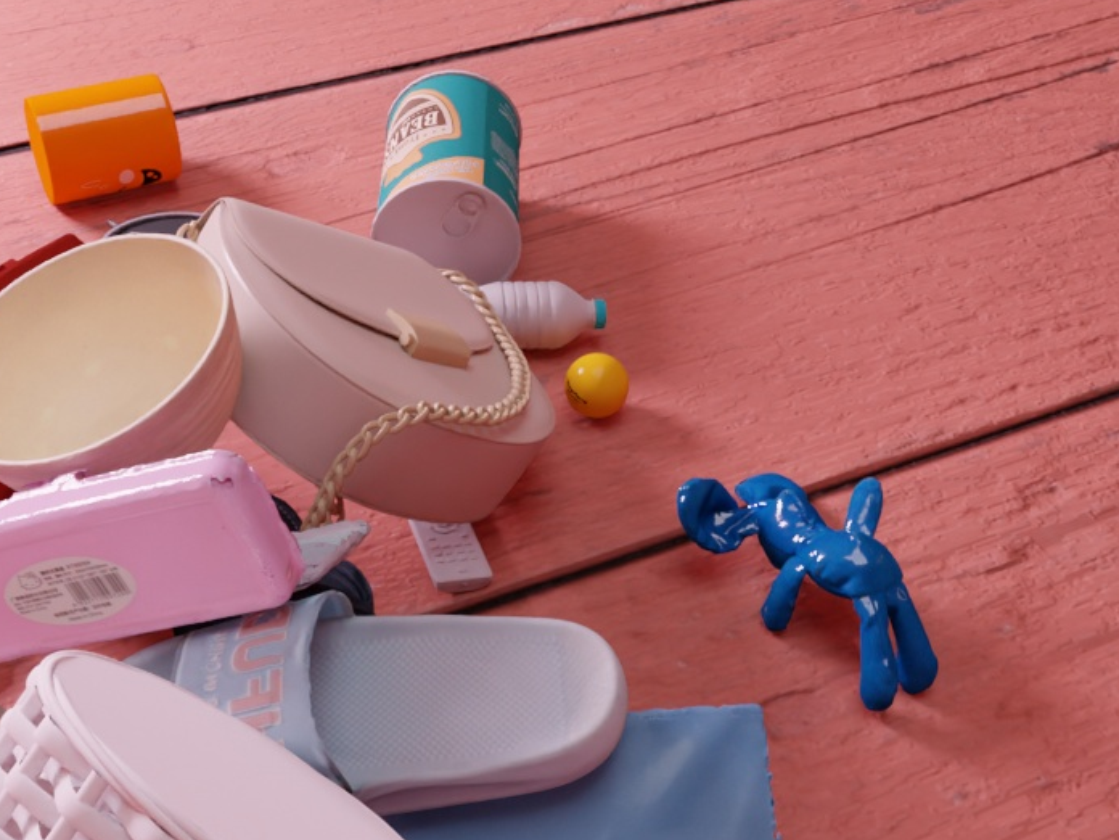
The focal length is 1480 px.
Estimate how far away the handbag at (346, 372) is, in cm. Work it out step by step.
Edges: (234, 408), (554, 408)
True size across the view ≈ 18.0 cm
Size in pixels = 554 - 234 = 320 px
Distance from the camera = focal length × true size / size in pixels = 1480 × 18.0 / 320 = 83.2 cm
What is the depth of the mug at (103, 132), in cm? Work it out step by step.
Edges: (33, 154), (175, 122)
True size across the view ≈ 10.8 cm
Size in pixels = √((175 - 33)² + (154 - 122)²) = 146 px
Distance from the camera = focal length × true size / size in pixels = 1480 × 10.8 / 146 = 109.5 cm
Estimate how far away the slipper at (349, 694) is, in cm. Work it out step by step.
Edges: (127, 663), (626, 701)
True size across the view ≈ 21.6 cm
Size in pixels = √((626 - 127)² + (701 - 663)²) = 500 px
Distance from the camera = focal length × true size / size in pixels = 1480 × 21.6 / 500 = 63.9 cm
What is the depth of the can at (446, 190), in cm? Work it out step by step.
Edges: (470, 73), (470, 279)
True size across the view ≈ 14.3 cm
Size in pixels = 279 - 73 = 206 px
Distance from the camera = focal length × true size / size in pixels = 1480 × 14.3 / 206 = 102.7 cm
